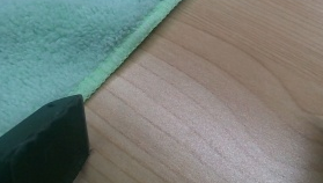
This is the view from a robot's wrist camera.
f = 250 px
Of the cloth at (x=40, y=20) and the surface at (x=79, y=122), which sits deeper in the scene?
cloth at (x=40, y=20)
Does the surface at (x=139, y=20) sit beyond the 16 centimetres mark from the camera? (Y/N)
N
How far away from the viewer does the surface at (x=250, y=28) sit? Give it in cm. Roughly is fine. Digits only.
12
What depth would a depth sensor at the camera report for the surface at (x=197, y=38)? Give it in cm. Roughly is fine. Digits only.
12
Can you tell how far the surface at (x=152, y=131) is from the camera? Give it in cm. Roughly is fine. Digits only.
10
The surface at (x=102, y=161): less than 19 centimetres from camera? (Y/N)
Y
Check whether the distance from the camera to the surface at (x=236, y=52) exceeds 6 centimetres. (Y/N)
Y
